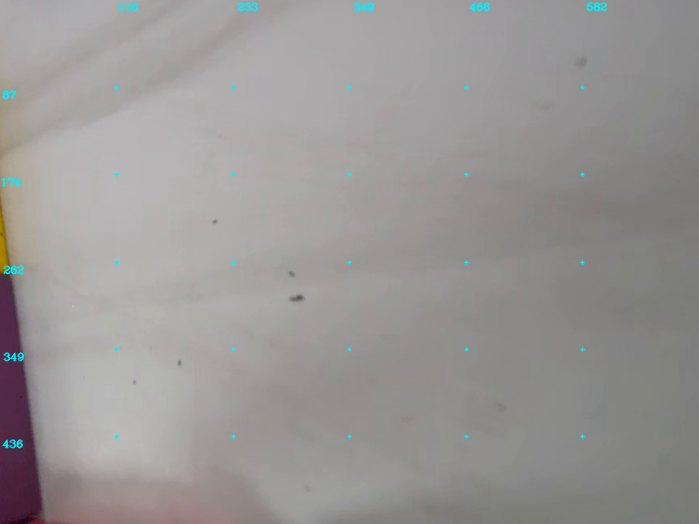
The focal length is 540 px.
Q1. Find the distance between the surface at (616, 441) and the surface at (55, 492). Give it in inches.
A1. I'd say 4.4 inches.

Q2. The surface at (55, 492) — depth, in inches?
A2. Maybe 4.6 inches.

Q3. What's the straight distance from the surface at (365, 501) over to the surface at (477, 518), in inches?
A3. They're about 0.6 inches apart.

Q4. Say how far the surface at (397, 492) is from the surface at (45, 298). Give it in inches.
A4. I get 3.6 inches.

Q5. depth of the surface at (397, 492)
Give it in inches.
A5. It's roughly 3.4 inches from the lens.

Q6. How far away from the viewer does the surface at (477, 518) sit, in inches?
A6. About 3.2 inches.

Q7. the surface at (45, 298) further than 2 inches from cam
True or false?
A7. True

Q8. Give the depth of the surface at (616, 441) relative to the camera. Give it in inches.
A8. Approximately 3.0 inches.

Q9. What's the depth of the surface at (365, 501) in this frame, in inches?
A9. 3.4 inches, roughly.

